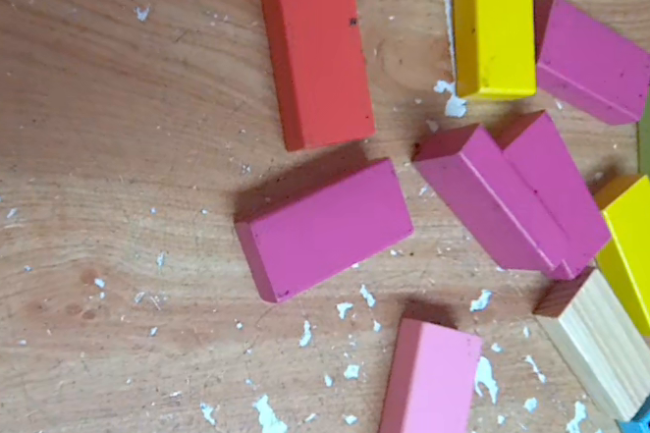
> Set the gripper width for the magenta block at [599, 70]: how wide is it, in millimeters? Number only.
33
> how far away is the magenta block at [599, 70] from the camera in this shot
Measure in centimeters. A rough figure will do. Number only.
27
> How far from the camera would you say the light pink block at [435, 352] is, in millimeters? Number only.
244
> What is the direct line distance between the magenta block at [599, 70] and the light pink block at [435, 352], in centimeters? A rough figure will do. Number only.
13
